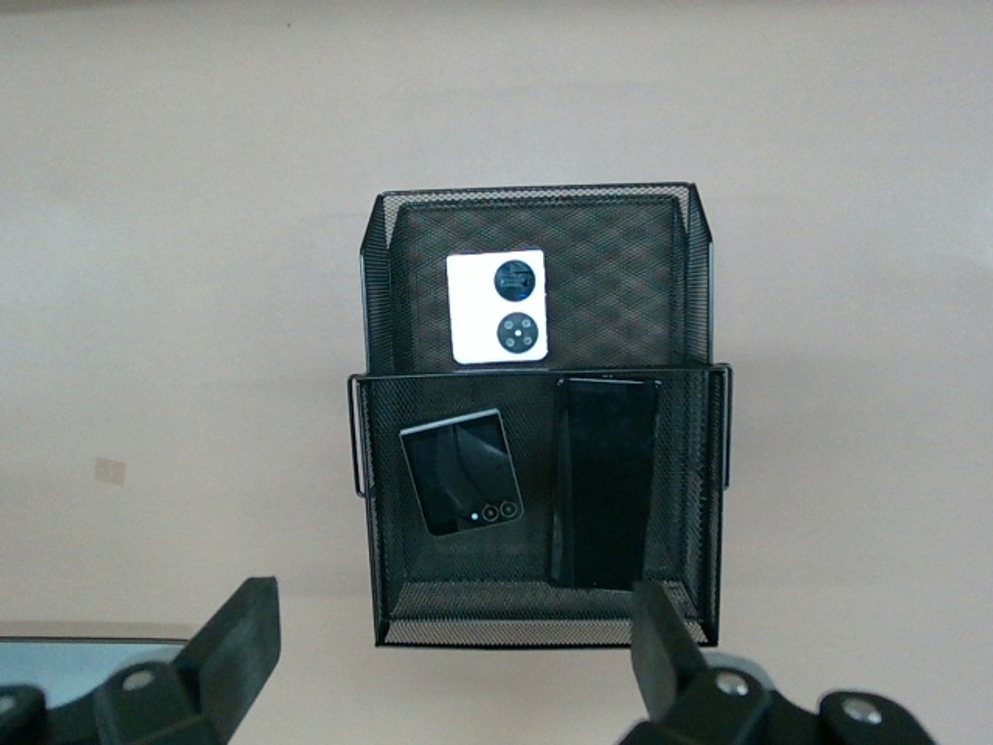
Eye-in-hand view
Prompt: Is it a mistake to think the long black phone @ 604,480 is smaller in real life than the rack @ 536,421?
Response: no

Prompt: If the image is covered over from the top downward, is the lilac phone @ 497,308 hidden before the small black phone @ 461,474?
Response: yes

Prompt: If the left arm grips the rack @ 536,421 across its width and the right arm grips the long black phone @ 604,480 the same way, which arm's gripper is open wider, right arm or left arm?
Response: left arm

